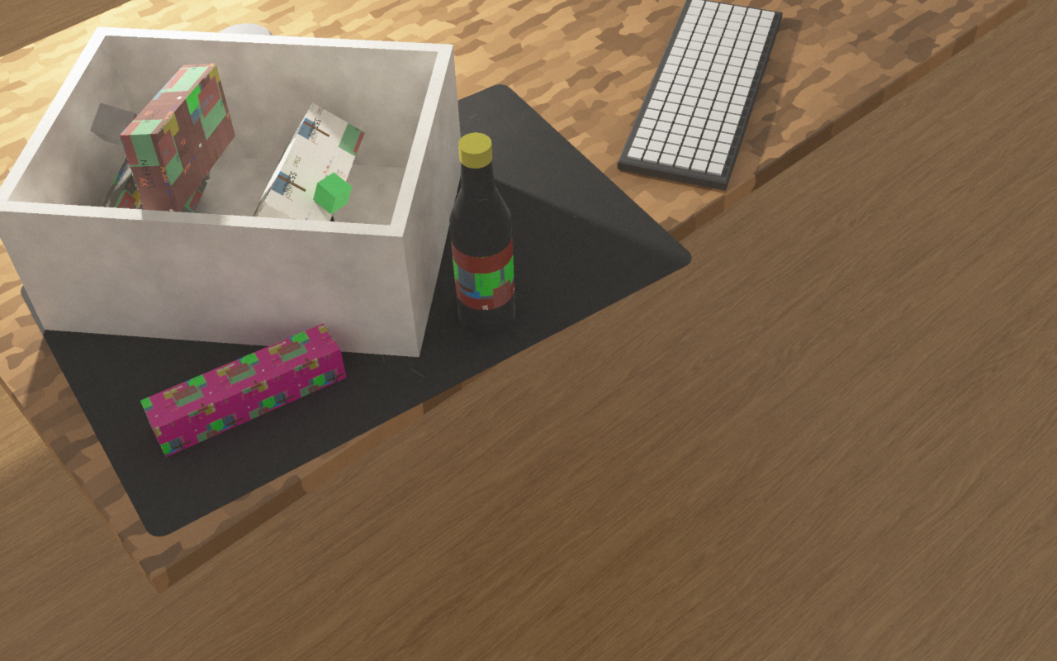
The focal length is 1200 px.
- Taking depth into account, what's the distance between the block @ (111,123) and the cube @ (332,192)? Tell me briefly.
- It comes to 0.26 m.
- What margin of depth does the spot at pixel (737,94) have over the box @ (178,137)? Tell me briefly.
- Approximately 0.32 m.
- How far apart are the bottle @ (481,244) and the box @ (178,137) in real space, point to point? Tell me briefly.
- Looks like 0.31 m.
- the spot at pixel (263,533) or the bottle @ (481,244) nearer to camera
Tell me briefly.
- Going with the bottle @ (481,244).
